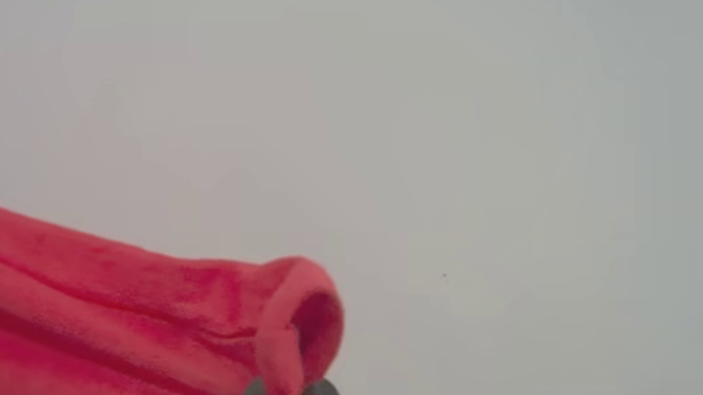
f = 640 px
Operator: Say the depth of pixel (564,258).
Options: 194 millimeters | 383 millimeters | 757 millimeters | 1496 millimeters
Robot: 383 millimeters
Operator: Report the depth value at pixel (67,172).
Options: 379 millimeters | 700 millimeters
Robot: 379 millimeters
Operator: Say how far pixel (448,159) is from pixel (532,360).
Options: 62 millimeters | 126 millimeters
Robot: 126 millimeters
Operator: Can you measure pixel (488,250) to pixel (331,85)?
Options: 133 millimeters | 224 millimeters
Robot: 133 millimeters
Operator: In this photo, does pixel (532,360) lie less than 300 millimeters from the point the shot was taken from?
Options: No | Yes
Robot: No
